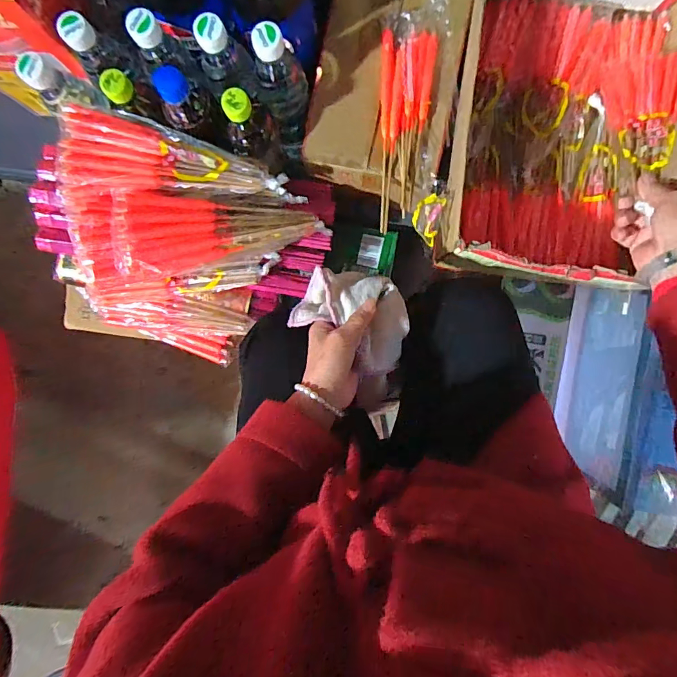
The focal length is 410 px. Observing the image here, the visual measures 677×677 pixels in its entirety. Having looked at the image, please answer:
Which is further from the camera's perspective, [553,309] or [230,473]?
[553,309]

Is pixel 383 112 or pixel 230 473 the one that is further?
pixel 383 112

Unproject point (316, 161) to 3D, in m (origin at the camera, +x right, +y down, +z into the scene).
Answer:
(-0.029, -0.229, 0.535)

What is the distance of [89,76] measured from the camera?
20.01 inches

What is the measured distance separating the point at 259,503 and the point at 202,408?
0.853 metres

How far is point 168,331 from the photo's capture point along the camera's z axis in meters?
0.647

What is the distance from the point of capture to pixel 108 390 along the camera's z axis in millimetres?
944

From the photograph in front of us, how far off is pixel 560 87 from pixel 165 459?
1135 mm

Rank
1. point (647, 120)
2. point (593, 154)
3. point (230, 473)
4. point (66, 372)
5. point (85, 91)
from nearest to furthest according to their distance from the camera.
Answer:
point (230, 473)
point (647, 120)
point (85, 91)
point (593, 154)
point (66, 372)

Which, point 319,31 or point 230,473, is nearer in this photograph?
point 230,473

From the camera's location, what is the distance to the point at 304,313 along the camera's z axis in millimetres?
470

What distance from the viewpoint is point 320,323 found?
1.479ft

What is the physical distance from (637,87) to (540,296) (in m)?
0.289

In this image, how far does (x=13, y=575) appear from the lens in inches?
32.69

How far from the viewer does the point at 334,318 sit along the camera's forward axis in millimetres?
452

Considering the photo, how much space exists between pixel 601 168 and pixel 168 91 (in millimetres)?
584

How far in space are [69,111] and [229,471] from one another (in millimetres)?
472

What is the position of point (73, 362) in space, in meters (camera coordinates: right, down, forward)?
(-0.559, 0.051, 0.870)

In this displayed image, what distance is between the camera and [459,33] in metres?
0.515

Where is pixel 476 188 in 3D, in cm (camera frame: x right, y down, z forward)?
(20.4, -22.2, 61.0)

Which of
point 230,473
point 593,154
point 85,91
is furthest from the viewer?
point 593,154

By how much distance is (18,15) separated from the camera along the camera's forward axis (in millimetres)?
437

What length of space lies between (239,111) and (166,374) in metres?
0.766
